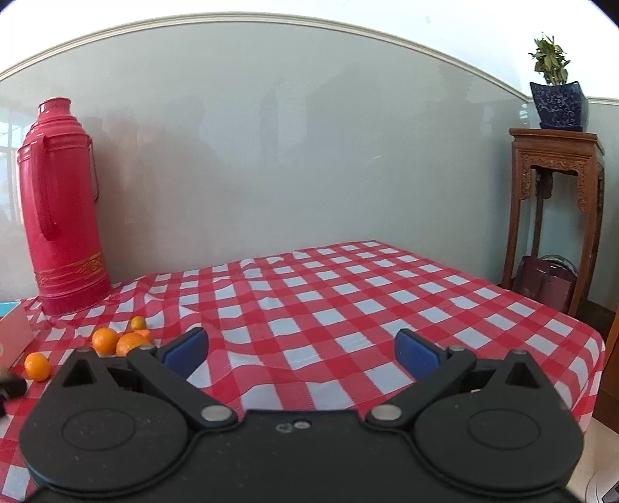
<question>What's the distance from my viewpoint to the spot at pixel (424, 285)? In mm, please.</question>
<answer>~409 millimetres</answer>
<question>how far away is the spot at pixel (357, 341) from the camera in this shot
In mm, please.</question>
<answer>~290 millimetres</answer>
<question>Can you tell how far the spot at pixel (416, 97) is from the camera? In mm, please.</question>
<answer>~653 millimetres</answer>
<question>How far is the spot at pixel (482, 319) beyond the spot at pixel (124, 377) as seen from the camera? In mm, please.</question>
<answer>~221 millimetres</answer>
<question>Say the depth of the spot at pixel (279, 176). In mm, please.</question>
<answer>~590 millimetres</answer>
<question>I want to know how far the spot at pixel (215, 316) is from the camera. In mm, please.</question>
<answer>~359 millimetres</answer>
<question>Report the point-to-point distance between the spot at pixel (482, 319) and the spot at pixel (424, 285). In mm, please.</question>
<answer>~124 millimetres</answer>
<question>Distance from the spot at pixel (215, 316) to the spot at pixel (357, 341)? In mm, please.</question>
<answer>~185 millimetres</answer>
